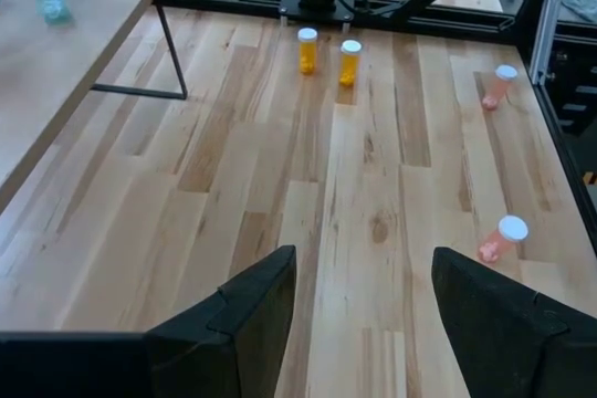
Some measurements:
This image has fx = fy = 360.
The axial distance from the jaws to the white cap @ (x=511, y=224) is two hundred twenty-six millimetres.
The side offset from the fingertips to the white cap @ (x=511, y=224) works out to one hundred fifty-nine millimetres right.
